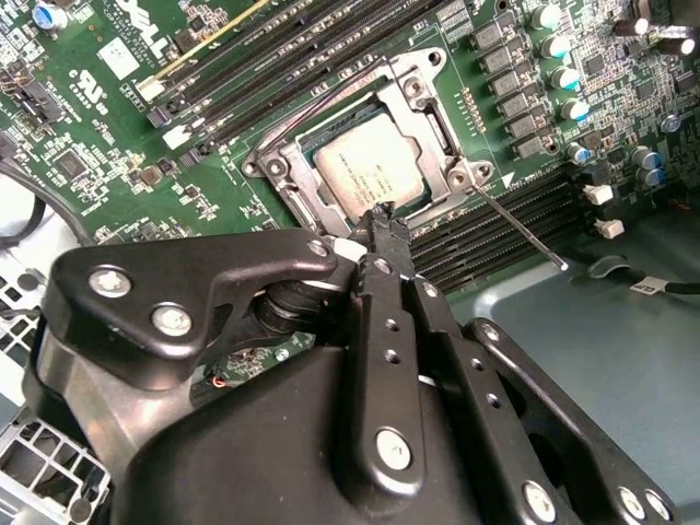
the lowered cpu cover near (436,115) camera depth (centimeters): 18.9
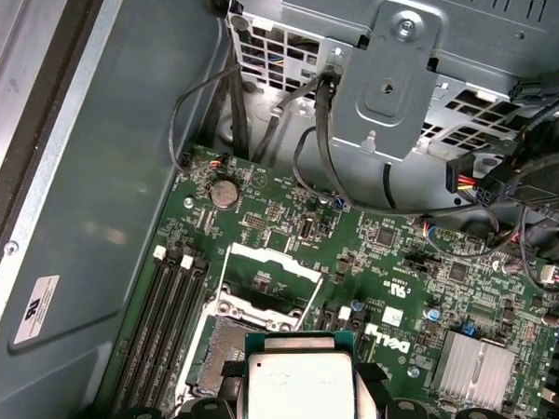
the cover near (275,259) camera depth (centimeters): 27.1
